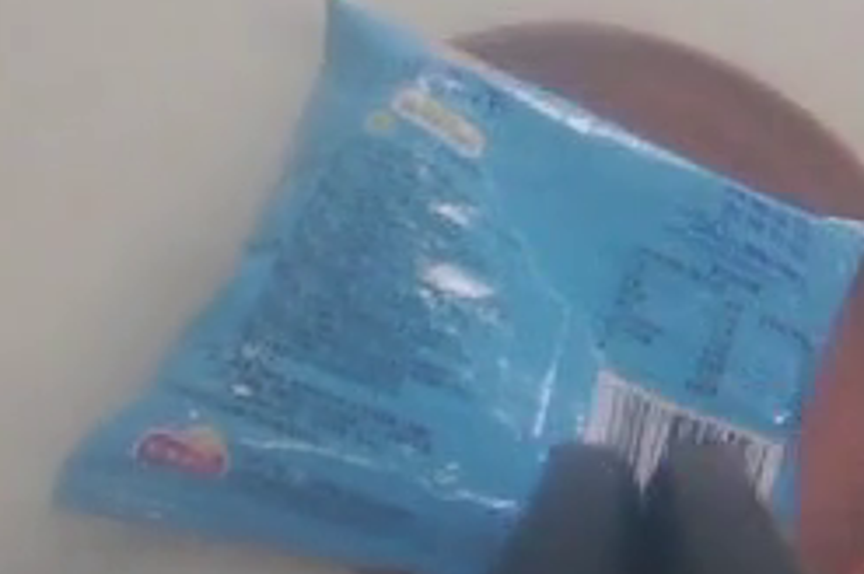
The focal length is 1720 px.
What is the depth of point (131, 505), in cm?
29.4
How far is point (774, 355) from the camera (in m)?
0.338
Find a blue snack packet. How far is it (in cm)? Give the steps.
Position in the image: (477, 281)
Opposite edges: (393, 569), (588, 112)
Size in pixels = √((588 − 393)² + (569 − 112)²) = 497 px
Real size ≈ 10.0 cm
Depth = focal length × real size / size in pixels = 1720 × 10.0 / 497 = 34.6 cm
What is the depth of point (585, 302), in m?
0.328
